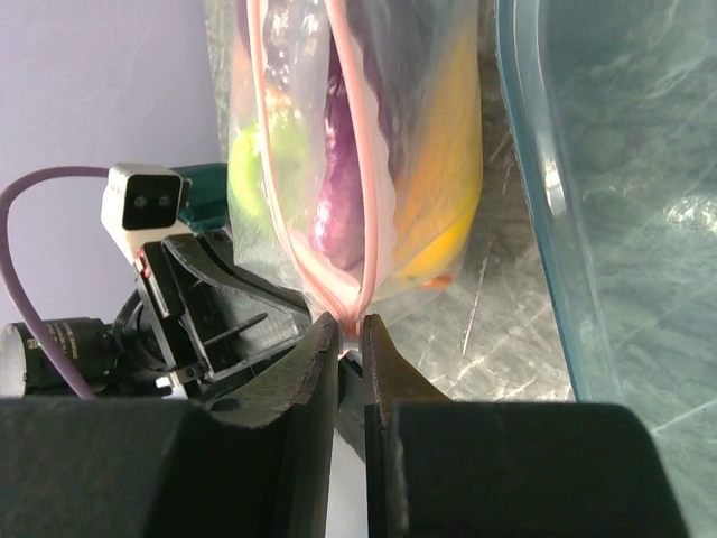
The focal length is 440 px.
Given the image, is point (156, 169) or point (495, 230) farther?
point (156, 169)

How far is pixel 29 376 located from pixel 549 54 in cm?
34.8

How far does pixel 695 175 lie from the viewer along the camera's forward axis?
174mm

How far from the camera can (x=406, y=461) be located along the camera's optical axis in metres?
0.031

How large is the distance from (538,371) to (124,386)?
30.3 cm

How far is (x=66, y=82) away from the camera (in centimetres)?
54.2

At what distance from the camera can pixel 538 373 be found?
270 millimetres

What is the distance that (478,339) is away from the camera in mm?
305

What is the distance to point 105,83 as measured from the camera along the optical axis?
22.25 inches

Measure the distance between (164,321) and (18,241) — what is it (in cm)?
46.0

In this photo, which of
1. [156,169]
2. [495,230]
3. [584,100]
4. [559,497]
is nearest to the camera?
[559,497]

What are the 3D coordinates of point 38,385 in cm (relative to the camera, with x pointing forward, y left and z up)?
(27.5, 20.8, -7.5)

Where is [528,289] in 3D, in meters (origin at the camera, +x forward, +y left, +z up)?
(0.259, -0.095, -0.014)

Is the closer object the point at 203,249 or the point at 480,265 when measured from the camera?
the point at 480,265

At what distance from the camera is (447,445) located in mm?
32

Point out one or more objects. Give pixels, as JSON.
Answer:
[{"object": "pale pink zipper", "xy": [356, 121]}]

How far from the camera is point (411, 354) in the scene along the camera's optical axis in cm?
38.2

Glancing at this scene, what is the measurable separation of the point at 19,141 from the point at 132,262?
15.83 inches
